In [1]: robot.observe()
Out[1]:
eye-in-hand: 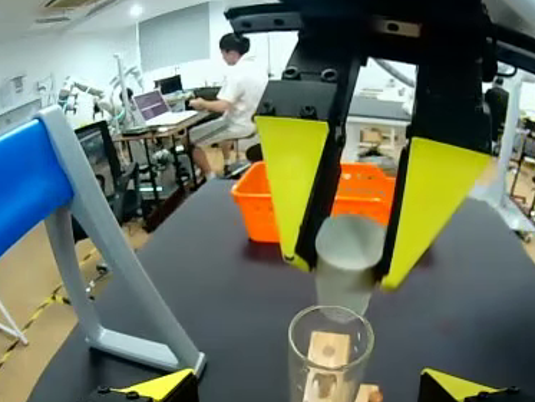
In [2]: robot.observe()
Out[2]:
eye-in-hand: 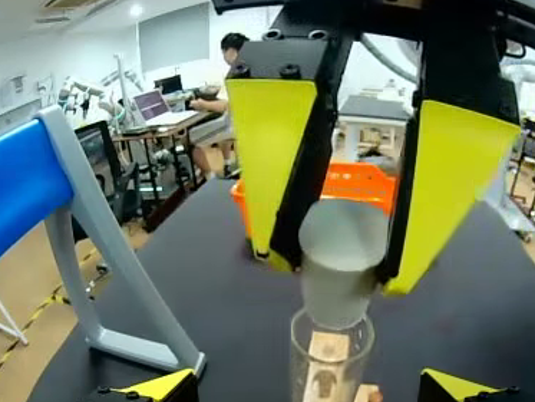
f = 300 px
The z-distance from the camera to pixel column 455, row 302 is 32 cm.
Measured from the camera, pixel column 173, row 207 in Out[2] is 247 cm away.
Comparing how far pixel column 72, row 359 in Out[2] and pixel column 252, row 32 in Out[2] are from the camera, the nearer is pixel column 72, row 359 in Out[2].
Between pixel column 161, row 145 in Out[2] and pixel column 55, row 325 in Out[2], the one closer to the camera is pixel column 55, row 325 in Out[2].
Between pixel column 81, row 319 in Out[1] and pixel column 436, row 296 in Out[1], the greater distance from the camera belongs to pixel column 436, row 296 in Out[1].
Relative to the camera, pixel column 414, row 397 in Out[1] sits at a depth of 22 cm.
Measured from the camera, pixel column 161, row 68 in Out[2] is 552 cm away.
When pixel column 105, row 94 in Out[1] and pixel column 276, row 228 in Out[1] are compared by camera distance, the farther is pixel column 105, row 94 in Out[1].
